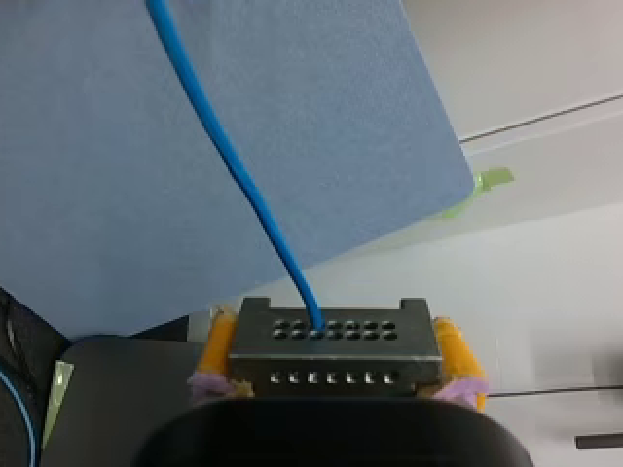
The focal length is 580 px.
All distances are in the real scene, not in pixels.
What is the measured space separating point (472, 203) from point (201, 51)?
0.427 meters

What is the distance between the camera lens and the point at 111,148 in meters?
0.700

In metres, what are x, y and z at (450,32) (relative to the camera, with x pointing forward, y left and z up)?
(0.654, -0.154, 0.223)

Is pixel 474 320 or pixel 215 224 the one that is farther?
pixel 474 320

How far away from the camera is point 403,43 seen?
62.1 cm

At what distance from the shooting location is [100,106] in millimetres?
666

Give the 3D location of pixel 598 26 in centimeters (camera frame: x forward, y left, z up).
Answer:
(64.4, -31.5, 22.7)

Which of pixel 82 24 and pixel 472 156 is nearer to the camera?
pixel 82 24

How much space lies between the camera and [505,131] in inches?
27.58

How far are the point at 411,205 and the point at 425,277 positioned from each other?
20.6 centimetres

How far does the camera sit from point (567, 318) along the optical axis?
0.813 meters

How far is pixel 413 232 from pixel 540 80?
30.8 cm

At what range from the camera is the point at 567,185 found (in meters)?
0.787

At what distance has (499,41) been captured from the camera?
65.2 centimetres

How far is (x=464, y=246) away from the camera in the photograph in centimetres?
90.2

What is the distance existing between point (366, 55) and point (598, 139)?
299 millimetres

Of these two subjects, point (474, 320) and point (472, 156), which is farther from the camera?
point (474, 320)
